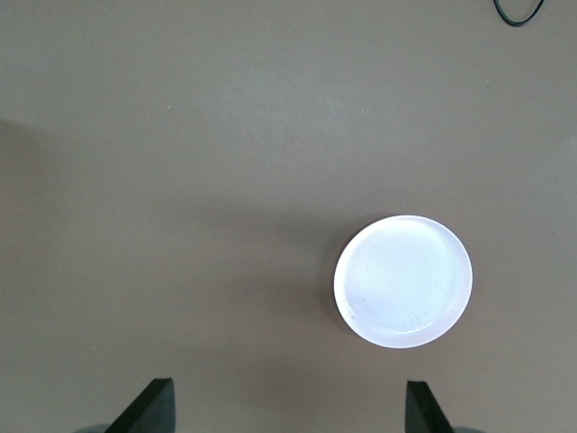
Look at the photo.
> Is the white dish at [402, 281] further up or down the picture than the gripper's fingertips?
Up.
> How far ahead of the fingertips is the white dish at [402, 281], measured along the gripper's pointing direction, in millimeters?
370 mm.
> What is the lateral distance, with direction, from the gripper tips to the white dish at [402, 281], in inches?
5.0 in right.
